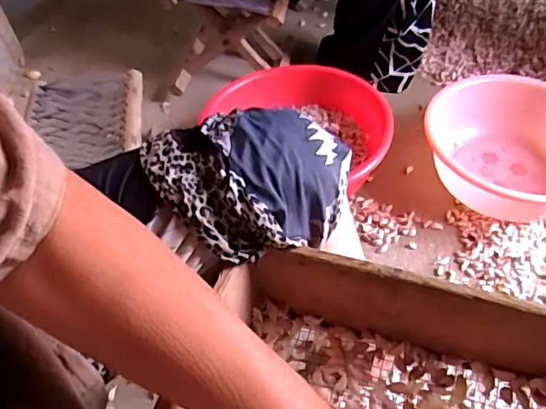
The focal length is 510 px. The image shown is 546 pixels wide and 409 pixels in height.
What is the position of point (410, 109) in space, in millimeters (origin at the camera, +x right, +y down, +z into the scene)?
(339, -234, 1236)

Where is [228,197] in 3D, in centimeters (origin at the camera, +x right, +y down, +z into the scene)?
(-3.4, -0.5, 39.6)

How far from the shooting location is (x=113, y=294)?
285 mm

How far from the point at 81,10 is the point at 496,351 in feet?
5.632

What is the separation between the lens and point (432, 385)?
0.439m

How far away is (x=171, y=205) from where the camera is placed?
40.3 centimetres

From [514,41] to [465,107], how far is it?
38.8 cm

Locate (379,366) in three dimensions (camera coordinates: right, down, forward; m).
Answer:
(0.100, 0.153, 0.465)

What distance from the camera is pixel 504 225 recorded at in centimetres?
92.4

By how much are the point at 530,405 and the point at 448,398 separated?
0.073 m

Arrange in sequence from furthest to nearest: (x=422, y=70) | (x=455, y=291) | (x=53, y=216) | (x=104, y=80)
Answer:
1. (x=422, y=70)
2. (x=104, y=80)
3. (x=455, y=291)
4. (x=53, y=216)

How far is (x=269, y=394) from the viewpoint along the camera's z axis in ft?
0.959

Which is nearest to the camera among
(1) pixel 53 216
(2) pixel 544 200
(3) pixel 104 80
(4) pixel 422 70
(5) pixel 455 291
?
(1) pixel 53 216

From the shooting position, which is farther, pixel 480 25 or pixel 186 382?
pixel 480 25

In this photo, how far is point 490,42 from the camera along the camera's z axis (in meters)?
1.319

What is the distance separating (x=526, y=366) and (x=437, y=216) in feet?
1.932

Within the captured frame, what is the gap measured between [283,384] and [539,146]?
950 millimetres

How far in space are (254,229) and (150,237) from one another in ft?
0.349

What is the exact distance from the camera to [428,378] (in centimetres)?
44.4

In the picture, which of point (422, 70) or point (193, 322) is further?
point (422, 70)

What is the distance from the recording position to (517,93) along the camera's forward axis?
1.026 metres

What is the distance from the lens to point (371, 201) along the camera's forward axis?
100.7cm

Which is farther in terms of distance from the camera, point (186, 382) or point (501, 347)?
point (501, 347)
